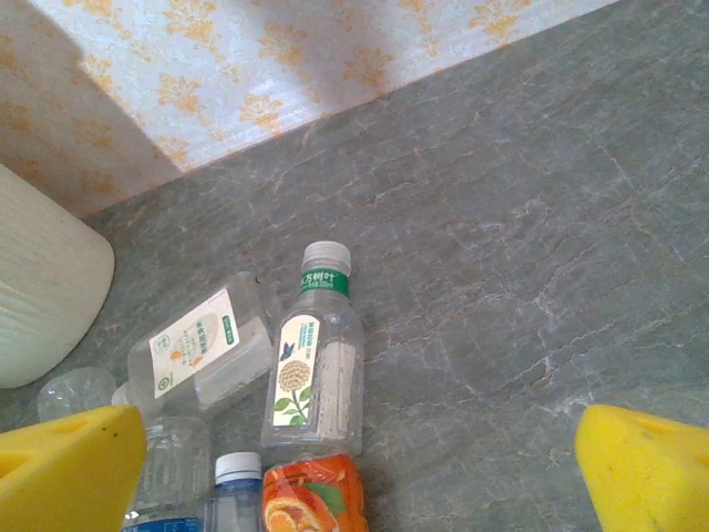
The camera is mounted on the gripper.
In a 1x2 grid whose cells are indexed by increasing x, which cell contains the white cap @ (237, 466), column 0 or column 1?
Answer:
Column 0.
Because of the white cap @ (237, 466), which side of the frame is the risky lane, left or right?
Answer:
Left.
